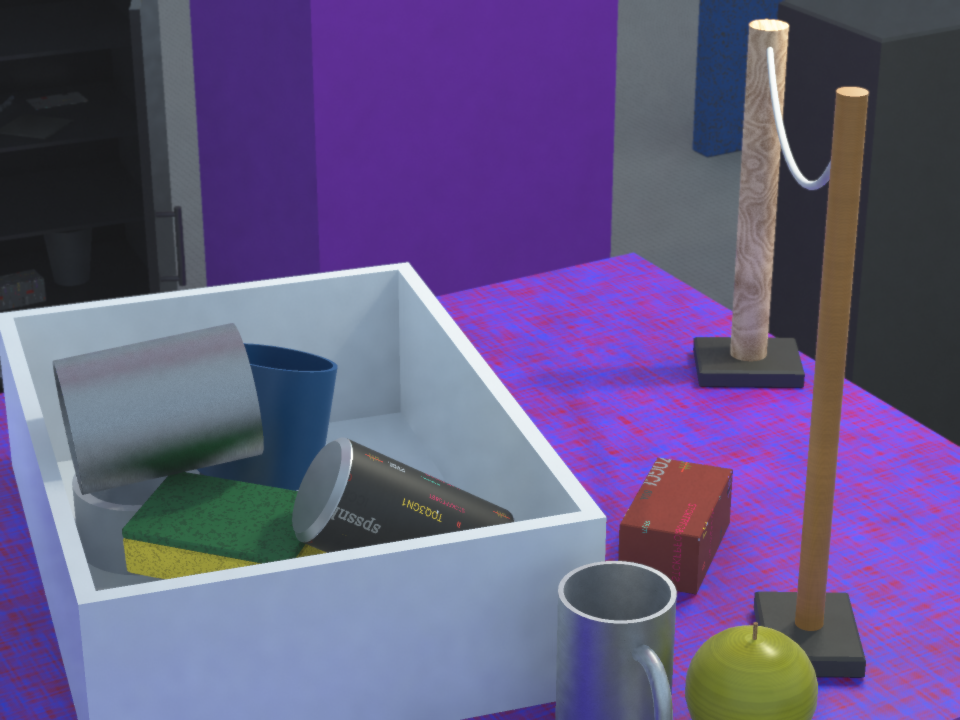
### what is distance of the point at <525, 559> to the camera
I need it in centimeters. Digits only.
116

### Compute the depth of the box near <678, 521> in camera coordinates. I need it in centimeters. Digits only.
132

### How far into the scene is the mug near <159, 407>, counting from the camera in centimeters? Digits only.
122

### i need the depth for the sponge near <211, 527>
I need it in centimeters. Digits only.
121

